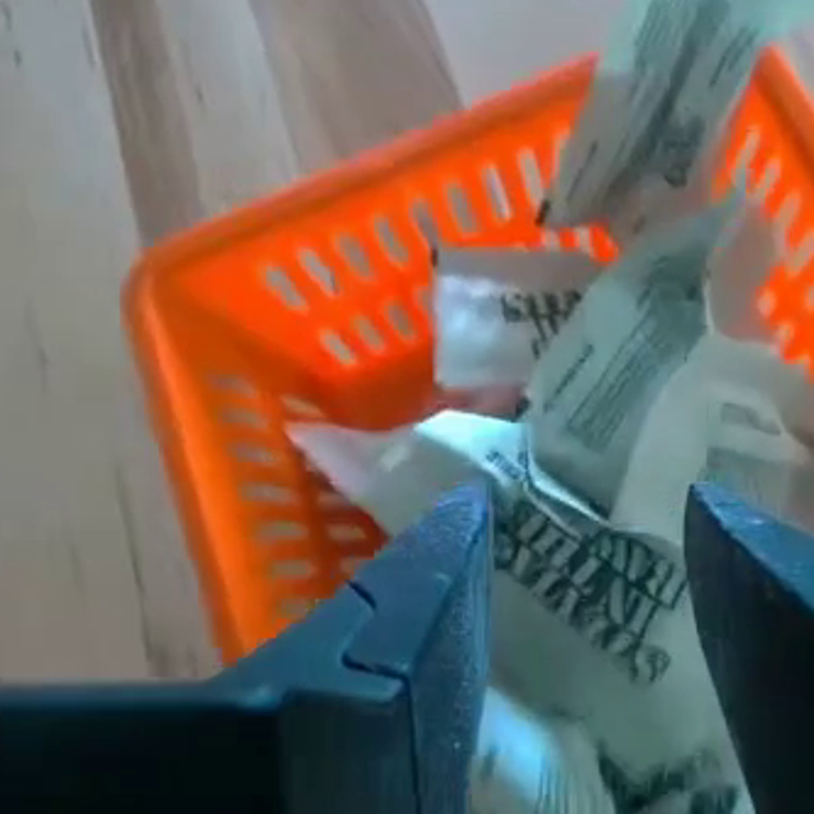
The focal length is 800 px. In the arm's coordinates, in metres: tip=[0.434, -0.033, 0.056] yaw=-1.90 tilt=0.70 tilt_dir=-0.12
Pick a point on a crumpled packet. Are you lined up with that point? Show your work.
Crumpled packet: at (583, 583)
Spot straight below the gripper: (606, 522)
Gap right in the picture ~ -0.005 m
Gap up in the picture ~ -0.008 m
Picture right, in the arm's axes = (cos(yaw), sin(yaw)) = (cos(-1.90), sin(-1.90)) = (-0.323, -0.946)
Picture up, in the arm's axes = (-sin(yaw), cos(yaw)) = (0.946, -0.323)
Move = gap right * picture right + gap up * picture up = -0.005 * (-0.323, -0.946) + (-0.008) * (0.946, -0.323) = (-0.006, 0.007) m
Target = tip + move = (0.434, -0.033) + (-0.006, 0.007) = (0.428, -0.026) m
Length of the move = sqrt((-0.006)**2 + 0.007**2) = 0.009 m
Lined up (within 0.02 m)? 0.009 < 0.02, so yes
